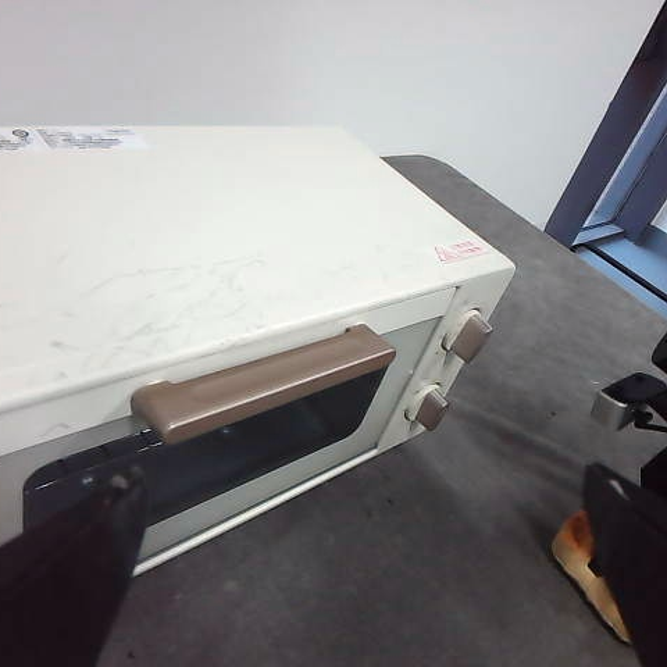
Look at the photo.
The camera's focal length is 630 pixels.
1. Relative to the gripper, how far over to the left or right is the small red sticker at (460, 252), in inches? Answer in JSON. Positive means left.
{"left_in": -2.4}
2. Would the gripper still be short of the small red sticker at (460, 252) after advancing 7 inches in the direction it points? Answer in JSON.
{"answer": true}
